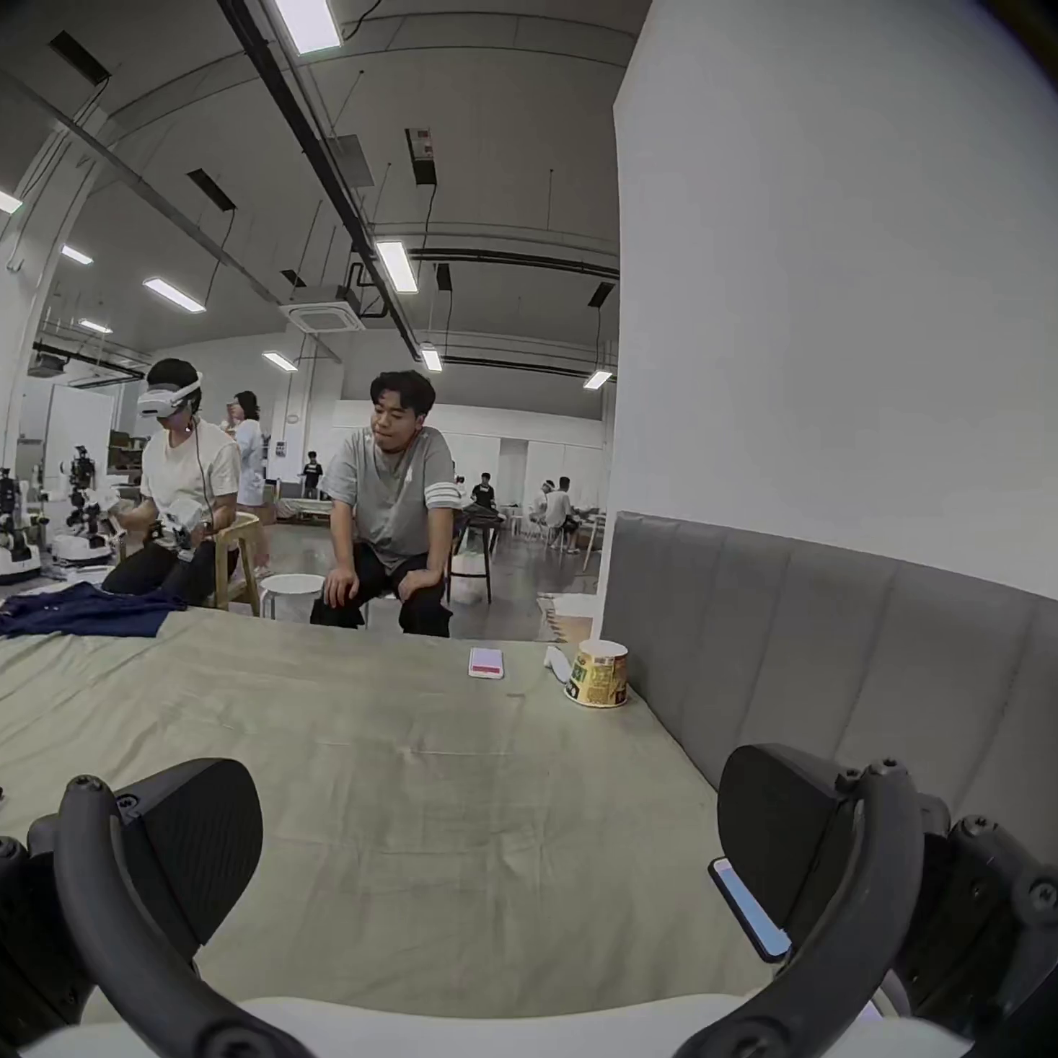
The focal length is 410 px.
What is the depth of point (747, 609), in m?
0.492
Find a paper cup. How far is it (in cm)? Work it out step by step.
Location: (598, 671)
Edge pixels: (571, 673), (626, 673)
Size in the image = 626 - 571 = 55 px
Real size ~ 10.9 cm
Distance = focal length * real size / size in the image = 410 * 10.9 / 55 = 81.3 cm
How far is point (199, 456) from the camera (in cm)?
126.5
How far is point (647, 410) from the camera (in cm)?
114.2
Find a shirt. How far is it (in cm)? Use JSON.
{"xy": [391, 490], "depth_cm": 141.4}
